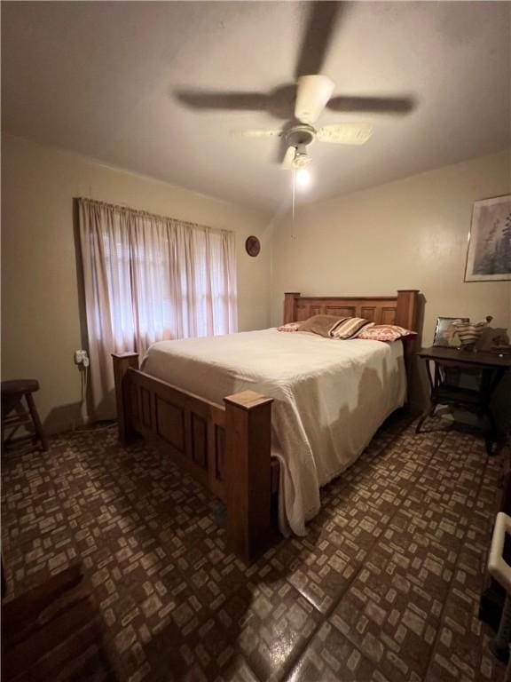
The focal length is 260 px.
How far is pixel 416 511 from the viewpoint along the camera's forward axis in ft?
5.06

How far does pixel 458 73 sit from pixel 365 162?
3.45 feet

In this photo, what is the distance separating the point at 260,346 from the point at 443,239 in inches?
86.3

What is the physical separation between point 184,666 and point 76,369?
238 centimetres

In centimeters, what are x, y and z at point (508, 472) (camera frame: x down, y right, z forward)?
(52, 99, 103)

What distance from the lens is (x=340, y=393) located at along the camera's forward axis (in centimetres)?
171

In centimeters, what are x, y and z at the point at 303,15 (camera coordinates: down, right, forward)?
(-144, 21, 117)

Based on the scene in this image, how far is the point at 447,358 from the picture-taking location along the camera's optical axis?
7.25ft

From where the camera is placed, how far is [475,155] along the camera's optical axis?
2.38 metres

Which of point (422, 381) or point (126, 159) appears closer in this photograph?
point (126, 159)

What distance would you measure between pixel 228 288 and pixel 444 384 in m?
2.71

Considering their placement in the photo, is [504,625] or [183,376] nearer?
[504,625]

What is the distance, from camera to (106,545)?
4.36 feet

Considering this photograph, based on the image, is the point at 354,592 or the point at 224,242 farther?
the point at 224,242

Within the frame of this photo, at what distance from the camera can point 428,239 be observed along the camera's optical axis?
2.74 meters

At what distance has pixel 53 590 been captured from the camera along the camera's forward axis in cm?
111

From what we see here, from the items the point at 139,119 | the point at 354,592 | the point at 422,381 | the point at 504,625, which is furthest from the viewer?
the point at 422,381

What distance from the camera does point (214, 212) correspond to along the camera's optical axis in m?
3.43

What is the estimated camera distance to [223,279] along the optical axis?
3.57m

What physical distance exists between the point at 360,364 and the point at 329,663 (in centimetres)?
150

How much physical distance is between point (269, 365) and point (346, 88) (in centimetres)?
173

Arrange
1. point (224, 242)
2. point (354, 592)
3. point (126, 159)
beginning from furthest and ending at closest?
point (224, 242), point (126, 159), point (354, 592)

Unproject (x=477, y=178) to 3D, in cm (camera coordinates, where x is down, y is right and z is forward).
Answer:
(-149, 204, 243)
